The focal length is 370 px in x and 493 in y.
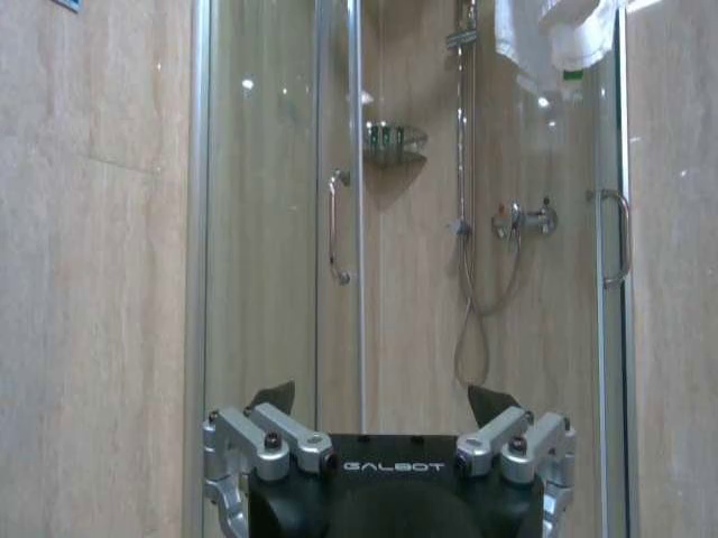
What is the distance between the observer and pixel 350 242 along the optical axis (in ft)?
2.170

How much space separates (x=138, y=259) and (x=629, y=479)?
3.539 ft

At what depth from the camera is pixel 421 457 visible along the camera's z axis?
5.41 inches

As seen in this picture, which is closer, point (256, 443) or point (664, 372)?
point (256, 443)

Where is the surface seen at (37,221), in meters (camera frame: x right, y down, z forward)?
(-0.574, -0.068, 0.639)

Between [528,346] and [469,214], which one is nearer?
[528,346]

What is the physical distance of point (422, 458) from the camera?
5.39 inches

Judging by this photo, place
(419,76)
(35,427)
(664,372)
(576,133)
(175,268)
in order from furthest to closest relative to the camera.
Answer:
1. (419,76)
2. (576,133)
3. (664,372)
4. (175,268)
5. (35,427)

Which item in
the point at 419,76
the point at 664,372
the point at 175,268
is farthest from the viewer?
the point at 419,76

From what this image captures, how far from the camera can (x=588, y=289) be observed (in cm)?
108.0

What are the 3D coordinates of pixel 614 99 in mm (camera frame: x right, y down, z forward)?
(537, -282, 790)

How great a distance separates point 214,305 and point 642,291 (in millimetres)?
1171

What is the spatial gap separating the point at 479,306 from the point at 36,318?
3.904 ft

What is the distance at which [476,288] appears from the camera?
131.8 cm

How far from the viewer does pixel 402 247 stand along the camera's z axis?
1.487 metres

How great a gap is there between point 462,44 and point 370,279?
0.739 metres

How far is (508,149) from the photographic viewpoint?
4.199 ft

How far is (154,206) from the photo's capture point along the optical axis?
0.799 m

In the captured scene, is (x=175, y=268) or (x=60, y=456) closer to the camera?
(x=60, y=456)

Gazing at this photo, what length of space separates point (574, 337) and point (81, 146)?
4.322ft

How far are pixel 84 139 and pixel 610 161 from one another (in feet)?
3.512

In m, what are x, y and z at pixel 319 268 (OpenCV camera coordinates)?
(-0.083, -0.006, 0.665)

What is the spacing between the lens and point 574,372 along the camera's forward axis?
1.133 meters
